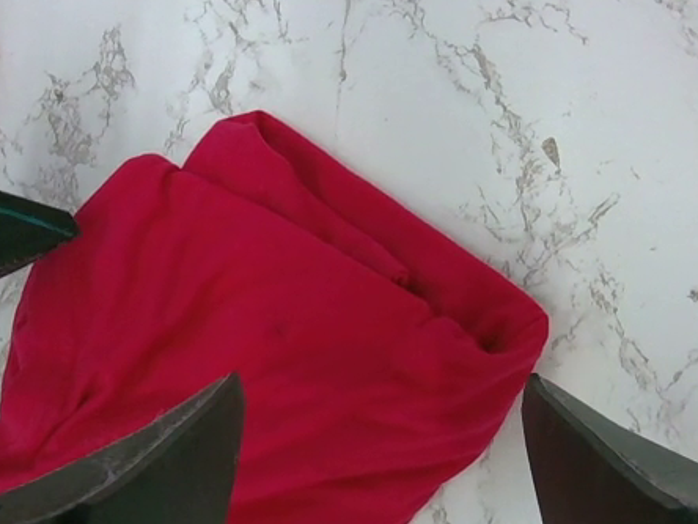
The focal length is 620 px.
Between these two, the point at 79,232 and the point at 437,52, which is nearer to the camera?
the point at 79,232

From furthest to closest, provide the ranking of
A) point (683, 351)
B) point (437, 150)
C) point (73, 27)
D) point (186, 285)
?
1. point (73, 27)
2. point (437, 150)
3. point (186, 285)
4. point (683, 351)

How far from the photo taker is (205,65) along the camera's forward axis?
37.4 cm

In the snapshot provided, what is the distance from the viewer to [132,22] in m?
0.40

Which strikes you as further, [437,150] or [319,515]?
[437,150]

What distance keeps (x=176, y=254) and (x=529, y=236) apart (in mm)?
168

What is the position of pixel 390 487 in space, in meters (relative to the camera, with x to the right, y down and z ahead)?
(0.018, 0.095, 0.253)

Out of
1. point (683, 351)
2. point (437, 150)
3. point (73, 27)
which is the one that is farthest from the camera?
point (73, 27)

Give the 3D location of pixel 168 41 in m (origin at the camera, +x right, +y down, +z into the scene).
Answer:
(-0.108, -0.132, 0.387)

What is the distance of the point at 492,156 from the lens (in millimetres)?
308

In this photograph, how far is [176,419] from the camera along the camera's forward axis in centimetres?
11.8

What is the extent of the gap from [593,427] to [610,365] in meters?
0.17

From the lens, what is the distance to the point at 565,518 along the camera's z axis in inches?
4.36

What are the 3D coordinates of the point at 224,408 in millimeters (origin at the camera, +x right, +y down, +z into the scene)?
(-27, 32, 133)

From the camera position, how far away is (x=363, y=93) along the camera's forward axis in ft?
1.11

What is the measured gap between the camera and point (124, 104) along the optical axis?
15.07 inches

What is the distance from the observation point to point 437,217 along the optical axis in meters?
0.31

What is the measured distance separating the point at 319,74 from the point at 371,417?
0.20 meters

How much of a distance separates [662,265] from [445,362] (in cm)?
11.2

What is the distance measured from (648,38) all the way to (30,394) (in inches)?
13.71

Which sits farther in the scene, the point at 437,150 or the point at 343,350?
the point at 437,150

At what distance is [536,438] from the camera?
0.439 feet

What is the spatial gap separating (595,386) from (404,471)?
93 millimetres
